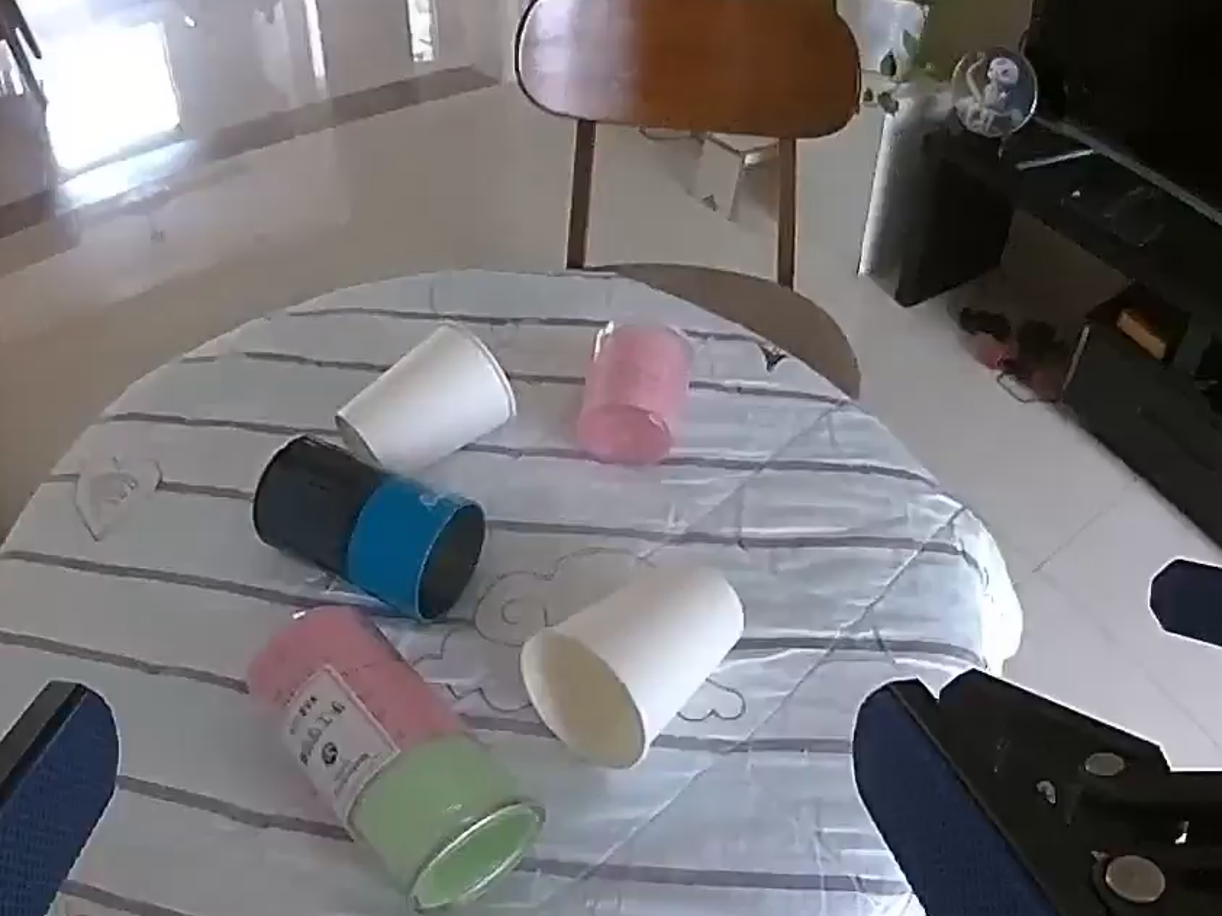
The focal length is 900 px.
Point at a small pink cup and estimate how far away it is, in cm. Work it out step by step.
Pixel: (639, 376)
Edges: (623, 463), (648, 326)
Size in the image = sqrt((648 - 623)^2 + (463 - 326)^2) = 139 px
Real size ≈ 8.2 cm
Distance = focal length * real size / size in the image = 900 * 8.2 / 139 = 53.1 cm
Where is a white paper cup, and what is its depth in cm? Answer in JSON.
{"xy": [608, 677], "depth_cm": 35.3}
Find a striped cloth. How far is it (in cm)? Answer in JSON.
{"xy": [712, 906], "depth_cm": 32.3}
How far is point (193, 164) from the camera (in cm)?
272.6
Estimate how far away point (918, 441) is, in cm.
150.4
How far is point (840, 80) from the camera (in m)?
1.010
